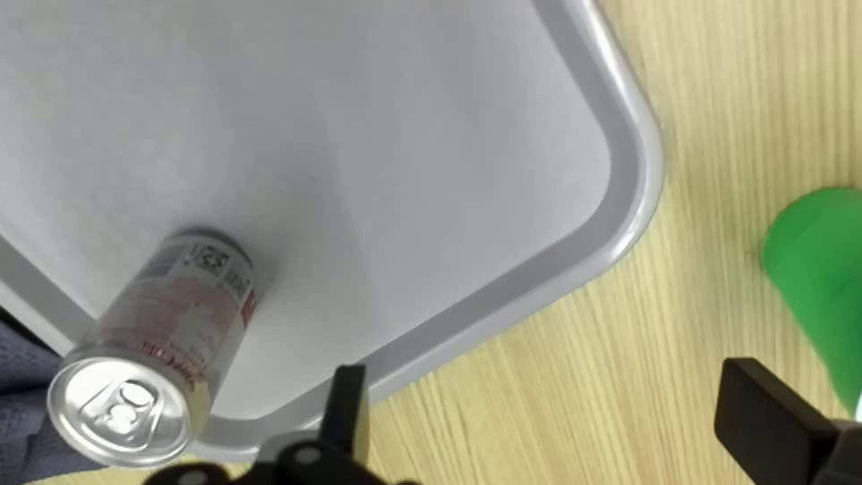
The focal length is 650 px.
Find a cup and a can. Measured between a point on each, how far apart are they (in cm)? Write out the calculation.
Cup: at (853, 278), depth ≈ 24.9 cm
Can: at (182, 313), depth ≈ 26.1 cm
Difference across the image ≈ 26.1 cm
Depth difference = 26.1 - 24.9 = 1.2 cm
Total distance = sqrt(difference across the image^2 + depth difference^2) = sqrt(26.1^2 + 1.2^2) = 26.1 cm
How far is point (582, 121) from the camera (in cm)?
29.0
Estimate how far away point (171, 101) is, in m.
0.287
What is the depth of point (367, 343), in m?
0.353
